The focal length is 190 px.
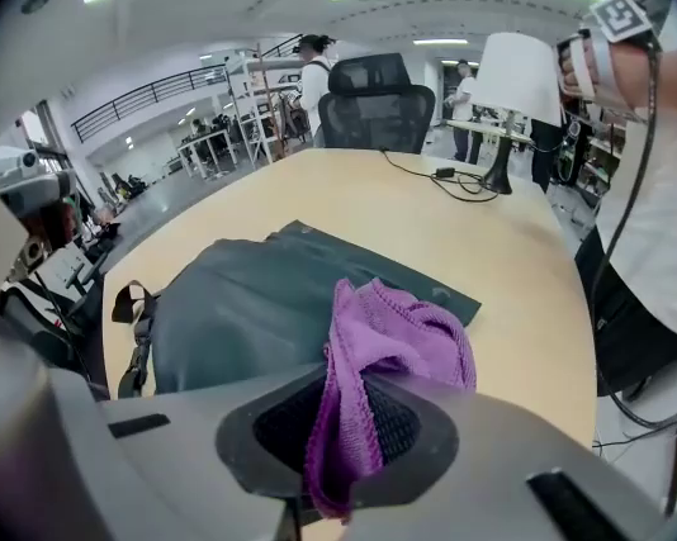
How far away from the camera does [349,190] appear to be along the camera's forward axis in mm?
435

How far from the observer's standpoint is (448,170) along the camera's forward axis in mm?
436

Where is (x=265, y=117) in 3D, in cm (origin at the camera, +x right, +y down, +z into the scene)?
(-110.0, -229.1, 232.2)

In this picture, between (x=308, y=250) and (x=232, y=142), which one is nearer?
(x=308, y=250)

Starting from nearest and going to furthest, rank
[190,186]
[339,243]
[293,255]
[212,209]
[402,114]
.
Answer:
1. [293,255]
2. [339,243]
3. [212,209]
4. [402,114]
5. [190,186]

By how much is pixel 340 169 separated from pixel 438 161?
33.3 cm

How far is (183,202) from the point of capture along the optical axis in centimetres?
255.5

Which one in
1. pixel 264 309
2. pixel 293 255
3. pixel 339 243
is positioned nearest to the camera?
pixel 264 309

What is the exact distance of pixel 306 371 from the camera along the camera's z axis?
0.299ft

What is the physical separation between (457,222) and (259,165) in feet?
11.913

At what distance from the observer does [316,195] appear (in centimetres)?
43.9

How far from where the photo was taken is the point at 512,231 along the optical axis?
272 millimetres

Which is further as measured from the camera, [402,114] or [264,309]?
[402,114]

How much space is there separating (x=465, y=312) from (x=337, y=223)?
0.814 feet

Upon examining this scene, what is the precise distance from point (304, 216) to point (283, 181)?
0.867 ft

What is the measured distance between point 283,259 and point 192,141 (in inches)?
173.79

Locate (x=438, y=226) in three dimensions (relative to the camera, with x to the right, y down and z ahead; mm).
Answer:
(171, -77, 302)

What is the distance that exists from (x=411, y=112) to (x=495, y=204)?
0.551 m

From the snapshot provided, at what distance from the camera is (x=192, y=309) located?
0.155 meters

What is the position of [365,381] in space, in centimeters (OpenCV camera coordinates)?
(1.4, 5.7, 8.8)

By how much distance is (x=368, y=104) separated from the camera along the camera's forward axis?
0.658 m

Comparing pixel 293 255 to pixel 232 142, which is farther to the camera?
pixel 232 142

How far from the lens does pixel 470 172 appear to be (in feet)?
1.524
